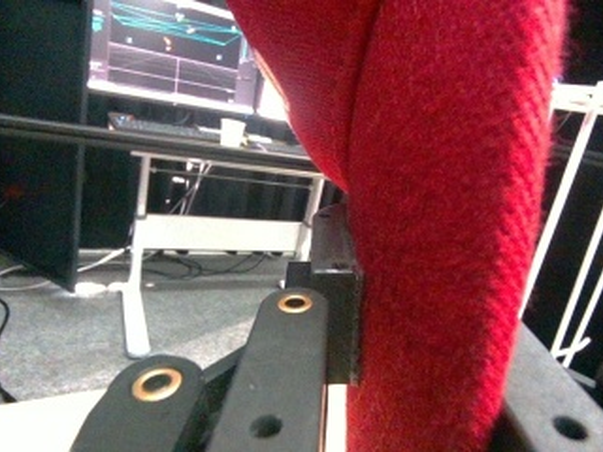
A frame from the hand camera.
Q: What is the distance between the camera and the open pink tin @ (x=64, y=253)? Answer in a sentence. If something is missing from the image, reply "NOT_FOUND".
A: NOT_FOUND
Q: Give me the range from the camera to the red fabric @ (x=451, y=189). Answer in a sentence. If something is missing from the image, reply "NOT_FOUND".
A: Measured from the camera, the red fabric @ (x=451, y=189) is 0.06 m away.
